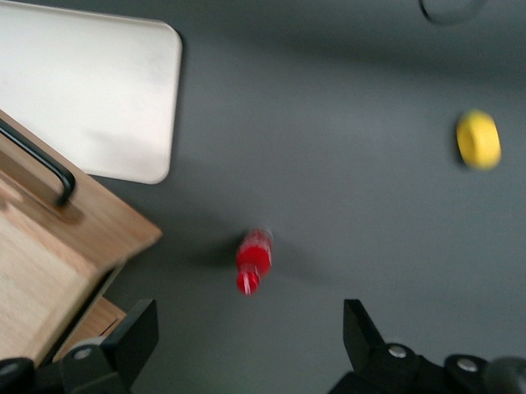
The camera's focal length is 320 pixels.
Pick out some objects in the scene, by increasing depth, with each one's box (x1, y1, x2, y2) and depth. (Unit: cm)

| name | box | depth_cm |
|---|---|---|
| red bottle | [236, 229, 272, 296] | 43.5 |
| yellow tape roll | [457, 110, 501, 170] | 48.3 |
| white tray | [0, 0, 182, 184] | 54.5 |

